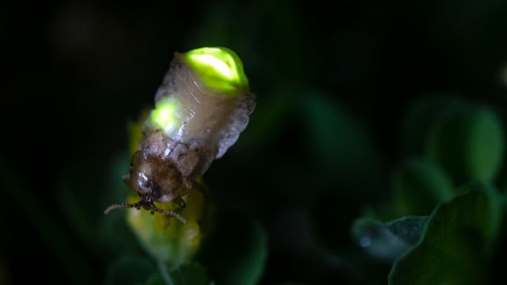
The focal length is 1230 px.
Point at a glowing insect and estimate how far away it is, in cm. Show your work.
Pixel: (188, 127)
Edges: (144, 207), (231, 51)
Span in pixels = sqrt((231 - 144)**2 + (207 - 51)**2) = 179 px
True span ~ 1.3 cm
Distance from the camera = focal length * true span / span in pixels = 1230 * 1.3 / 179 = 8.9 cm
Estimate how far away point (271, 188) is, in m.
0.12
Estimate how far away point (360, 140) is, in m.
0.12
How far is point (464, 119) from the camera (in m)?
0.11
